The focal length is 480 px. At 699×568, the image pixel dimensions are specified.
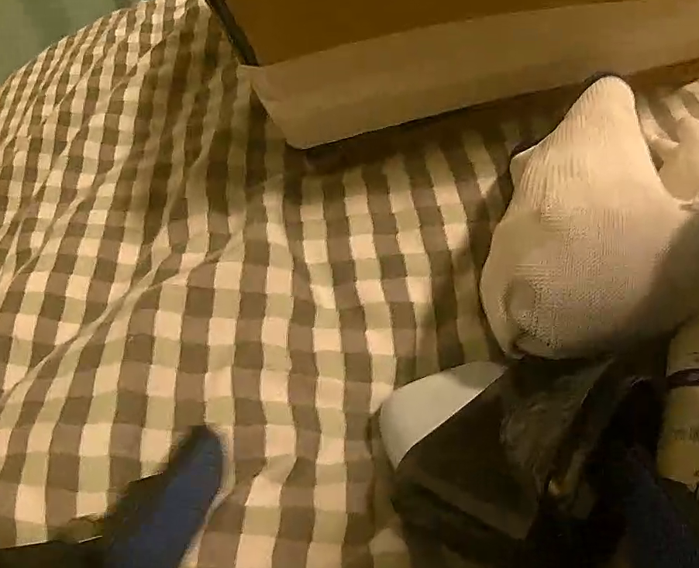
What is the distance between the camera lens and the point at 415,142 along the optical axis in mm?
206

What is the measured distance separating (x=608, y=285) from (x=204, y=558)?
0.128 meters

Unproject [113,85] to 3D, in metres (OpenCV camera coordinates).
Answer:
(-0.161, -0.132, 0.273)

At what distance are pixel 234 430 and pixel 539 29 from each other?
173mm

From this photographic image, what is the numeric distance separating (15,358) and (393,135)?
0.599ft

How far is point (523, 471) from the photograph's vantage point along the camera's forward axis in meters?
0.098

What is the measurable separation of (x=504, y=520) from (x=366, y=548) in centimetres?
3.8

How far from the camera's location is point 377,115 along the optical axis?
18.1cm

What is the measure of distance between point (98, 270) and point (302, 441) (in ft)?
0.379

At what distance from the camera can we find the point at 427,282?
0.177 metres

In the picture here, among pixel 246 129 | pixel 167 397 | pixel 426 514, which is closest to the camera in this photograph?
pixel 426 514

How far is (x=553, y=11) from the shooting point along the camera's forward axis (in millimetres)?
142

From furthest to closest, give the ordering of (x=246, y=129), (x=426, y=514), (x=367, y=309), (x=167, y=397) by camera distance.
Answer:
1. (x=246, y=129)
2. (x=367, y=309)
3. (x=167, y=397)
4. (x=426, y=514)

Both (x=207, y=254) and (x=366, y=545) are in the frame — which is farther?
(x=207, y=254)

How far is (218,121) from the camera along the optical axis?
23.1cm

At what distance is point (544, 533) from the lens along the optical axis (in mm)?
90

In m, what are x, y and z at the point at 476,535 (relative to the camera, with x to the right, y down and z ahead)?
(0.029, 0.061, 0.101)

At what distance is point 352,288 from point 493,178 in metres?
0.076

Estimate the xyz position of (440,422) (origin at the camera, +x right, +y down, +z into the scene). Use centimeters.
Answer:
(2.6, 4.0, 13.3)

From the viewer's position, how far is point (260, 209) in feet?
0.641

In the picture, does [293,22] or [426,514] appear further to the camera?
[293,22]

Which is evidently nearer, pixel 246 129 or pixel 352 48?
pixel 352 48

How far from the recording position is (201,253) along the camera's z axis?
0.182 metres
